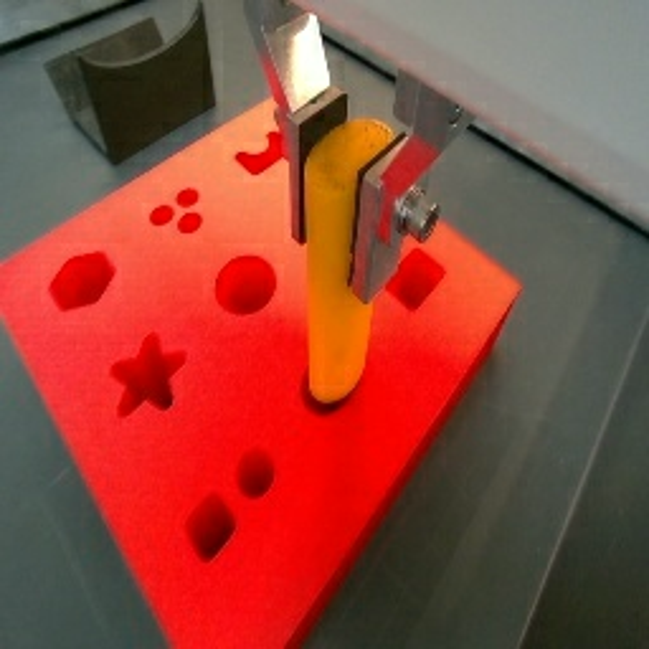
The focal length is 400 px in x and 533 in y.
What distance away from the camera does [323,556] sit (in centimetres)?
16.4

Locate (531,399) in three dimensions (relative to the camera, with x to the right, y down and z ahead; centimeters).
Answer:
(14.1, 3.6, 25.9)

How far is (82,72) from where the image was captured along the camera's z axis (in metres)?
0.312

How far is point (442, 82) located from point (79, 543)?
0.235 m

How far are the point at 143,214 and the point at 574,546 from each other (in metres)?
0.294

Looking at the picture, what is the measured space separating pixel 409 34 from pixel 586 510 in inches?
9.34

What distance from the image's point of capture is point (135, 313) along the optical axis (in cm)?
21.9

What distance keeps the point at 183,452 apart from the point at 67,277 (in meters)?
0.123

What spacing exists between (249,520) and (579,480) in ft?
0.644

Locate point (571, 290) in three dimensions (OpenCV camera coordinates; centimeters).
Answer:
(19.9, -2.2, 30.7)

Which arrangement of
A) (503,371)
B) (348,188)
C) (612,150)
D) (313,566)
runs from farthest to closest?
(503,371) → (313,566) → (348,188) → (612,150)

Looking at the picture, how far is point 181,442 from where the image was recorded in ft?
0.604

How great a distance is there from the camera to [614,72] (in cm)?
5.3

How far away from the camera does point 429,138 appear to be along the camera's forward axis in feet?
0.309

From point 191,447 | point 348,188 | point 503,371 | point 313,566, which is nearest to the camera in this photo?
point 348,188

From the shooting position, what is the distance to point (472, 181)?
0.368m

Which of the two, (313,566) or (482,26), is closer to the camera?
(482,26)

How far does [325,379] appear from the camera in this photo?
18.2 cm

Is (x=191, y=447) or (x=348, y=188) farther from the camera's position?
(x=191, y=447)

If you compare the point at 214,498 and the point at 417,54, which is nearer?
the point at 417,54

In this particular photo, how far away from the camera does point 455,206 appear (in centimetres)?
35.0

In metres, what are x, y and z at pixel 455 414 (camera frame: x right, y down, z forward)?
(0.088, 0.042, 0.252)

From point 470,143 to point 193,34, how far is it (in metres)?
0.278
